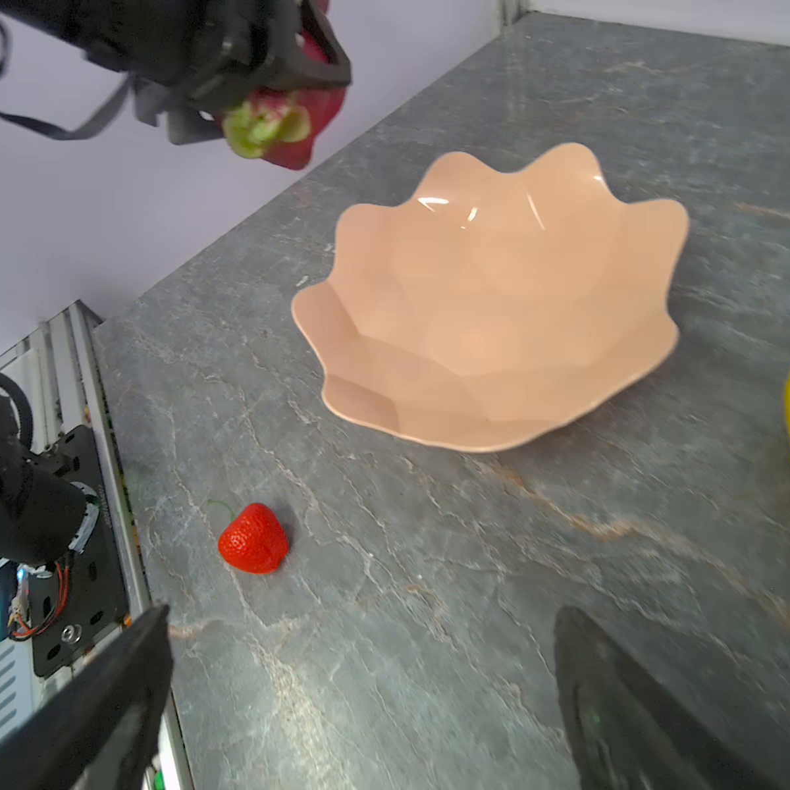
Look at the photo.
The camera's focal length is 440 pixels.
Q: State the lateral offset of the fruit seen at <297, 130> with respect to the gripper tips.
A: left by 3.2 cm
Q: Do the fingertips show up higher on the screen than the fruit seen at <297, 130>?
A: no
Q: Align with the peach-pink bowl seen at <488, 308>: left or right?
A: right
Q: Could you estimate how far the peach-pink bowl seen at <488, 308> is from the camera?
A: about 34.7 cm
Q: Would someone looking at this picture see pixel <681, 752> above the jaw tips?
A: no
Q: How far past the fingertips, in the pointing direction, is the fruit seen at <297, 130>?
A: about 22.5 cm
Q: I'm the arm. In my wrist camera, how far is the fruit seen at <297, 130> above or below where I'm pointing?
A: up by 9.3 cm
